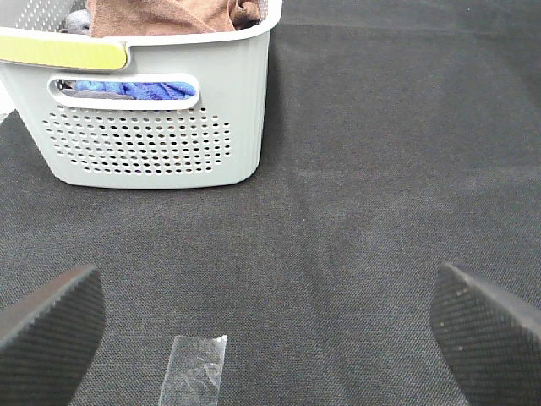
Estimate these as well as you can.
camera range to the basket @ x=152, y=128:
15.2 inches.
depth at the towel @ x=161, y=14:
18.4 inches.
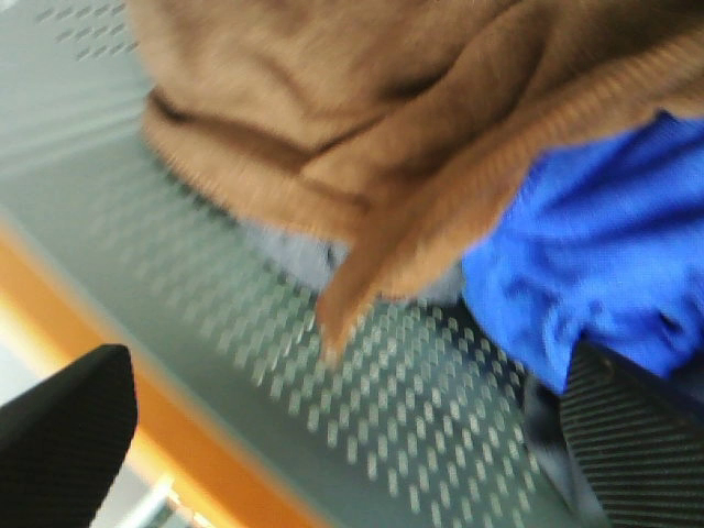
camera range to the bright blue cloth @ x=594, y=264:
8.3 inches.
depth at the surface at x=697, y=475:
3.2 inches.
